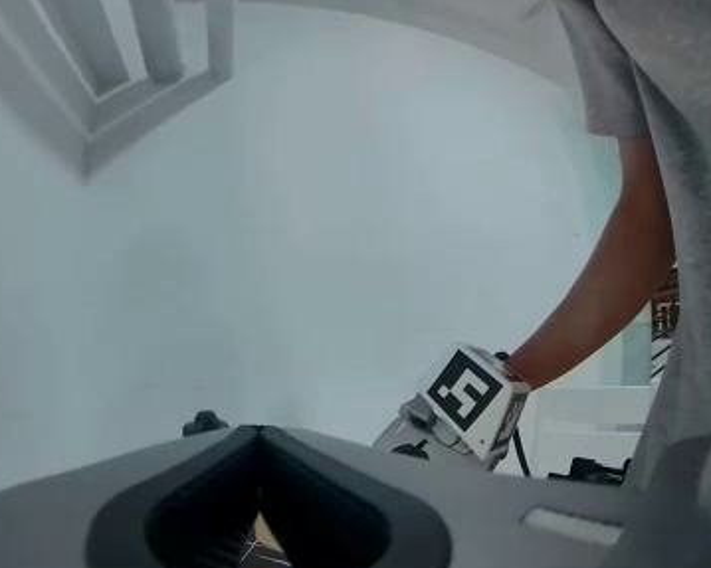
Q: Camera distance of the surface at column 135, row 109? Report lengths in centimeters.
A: Roughly 72.7cm.
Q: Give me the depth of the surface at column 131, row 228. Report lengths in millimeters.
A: 724mm, roughly.
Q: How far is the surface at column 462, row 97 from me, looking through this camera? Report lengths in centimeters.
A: Depth: 114.9cm.
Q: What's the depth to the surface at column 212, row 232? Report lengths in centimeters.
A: The camera is 81.4cm from the surface at column 212, row 232.
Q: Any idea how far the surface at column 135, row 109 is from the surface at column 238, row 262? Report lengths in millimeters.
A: Roughly 655mm.
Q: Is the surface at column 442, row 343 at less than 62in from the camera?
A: yes
